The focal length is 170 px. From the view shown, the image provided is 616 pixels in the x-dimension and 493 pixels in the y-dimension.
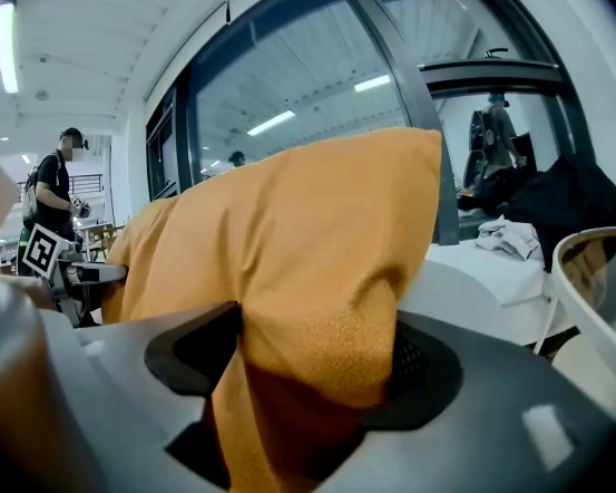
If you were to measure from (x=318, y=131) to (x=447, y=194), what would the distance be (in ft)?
16.107

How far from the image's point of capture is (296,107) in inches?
109.96

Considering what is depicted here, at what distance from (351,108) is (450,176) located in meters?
4.146

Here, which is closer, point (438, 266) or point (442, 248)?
point (438, 266)

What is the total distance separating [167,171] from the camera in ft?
5.185

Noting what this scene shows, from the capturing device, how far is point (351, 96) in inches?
105.94

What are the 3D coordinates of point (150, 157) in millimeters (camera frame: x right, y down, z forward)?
(-1949, -1054, 1420)

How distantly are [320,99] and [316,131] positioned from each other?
1.684 m

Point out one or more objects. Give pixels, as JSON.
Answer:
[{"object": "pillow", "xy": [311, 280]}, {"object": "person", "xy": [52, 197]}]

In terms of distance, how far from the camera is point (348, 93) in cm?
254.6

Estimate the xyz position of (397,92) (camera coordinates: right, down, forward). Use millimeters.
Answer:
(433, -704, 551)

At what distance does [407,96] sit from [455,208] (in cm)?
45.7

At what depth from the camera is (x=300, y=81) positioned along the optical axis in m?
2.131

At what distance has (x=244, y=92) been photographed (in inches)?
82.00

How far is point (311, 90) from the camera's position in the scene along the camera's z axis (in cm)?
242.8

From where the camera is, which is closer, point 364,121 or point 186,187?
point 186,187

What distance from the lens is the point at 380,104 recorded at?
122.16 inches
